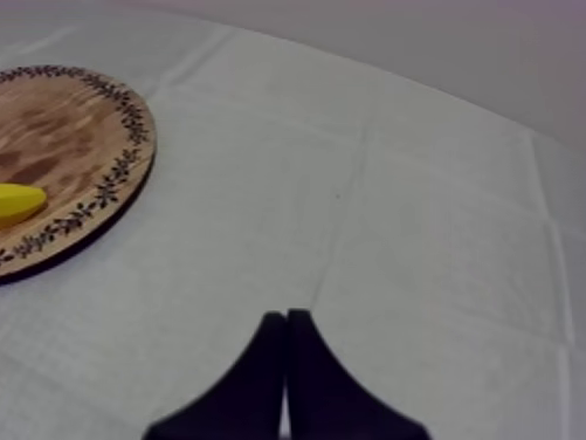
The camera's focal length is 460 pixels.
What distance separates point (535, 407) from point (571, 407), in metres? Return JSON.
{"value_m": 0.039}
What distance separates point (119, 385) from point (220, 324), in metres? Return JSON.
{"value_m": 0.078}
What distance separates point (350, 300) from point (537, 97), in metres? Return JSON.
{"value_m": 0.453}
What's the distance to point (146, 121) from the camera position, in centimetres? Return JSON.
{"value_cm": 40.1}
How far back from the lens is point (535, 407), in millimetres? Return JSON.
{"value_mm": 285}
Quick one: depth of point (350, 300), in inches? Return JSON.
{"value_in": 12.9}
